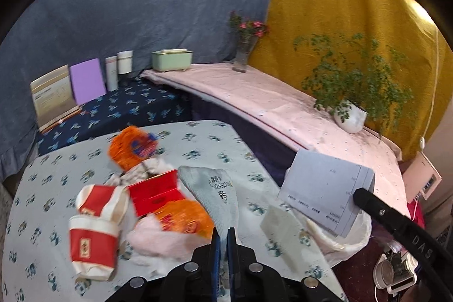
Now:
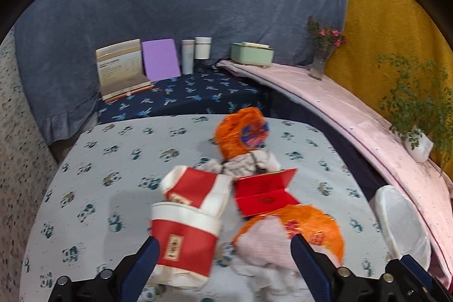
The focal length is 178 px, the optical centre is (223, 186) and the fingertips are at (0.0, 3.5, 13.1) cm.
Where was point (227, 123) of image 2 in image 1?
[115, 144]
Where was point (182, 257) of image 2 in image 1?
[91, 254]
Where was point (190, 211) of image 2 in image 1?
[91, 220]
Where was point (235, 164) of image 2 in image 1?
[129, 175]
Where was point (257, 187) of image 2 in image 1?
[147, 191]
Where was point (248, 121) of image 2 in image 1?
[130, 138]
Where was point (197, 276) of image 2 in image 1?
[104, 267]
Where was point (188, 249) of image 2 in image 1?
[94, 248]
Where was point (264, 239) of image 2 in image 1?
[144, 233]
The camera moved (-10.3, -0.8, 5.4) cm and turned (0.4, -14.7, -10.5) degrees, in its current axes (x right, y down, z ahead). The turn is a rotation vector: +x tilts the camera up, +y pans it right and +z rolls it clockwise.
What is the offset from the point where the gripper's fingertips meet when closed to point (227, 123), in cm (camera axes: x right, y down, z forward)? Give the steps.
In image 1: (115, 144)
Lens distortion: too large to triangulate
Depth: about 23.6 cm
Right of the camera: about 0.5 cm
Down from the camera: about -8.7 cm
Offset = (right, down, depth) - fingertips = (0.5, -8.7, 23.6) - (0.0, 3.5, 13.1) = (0.5, -12.2, 10.5) cm
Would the fingertips close on that exact spot? no
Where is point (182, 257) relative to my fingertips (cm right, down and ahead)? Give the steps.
In image 1: (91, 254)
Lens distortion: too large to triangulate
Depth: about 17.1 cm
Right of the camera: about -4.4 cm
Down from the camera: about 7.4 cm
Offset = (right, down, depth) - fingertips = (-4.4, 7.4, 17.1) - (0.0, 3.5, 13.1) = (-4.4, 3.9, 4.0) cm
Would the fingertips close on that exact spot? no
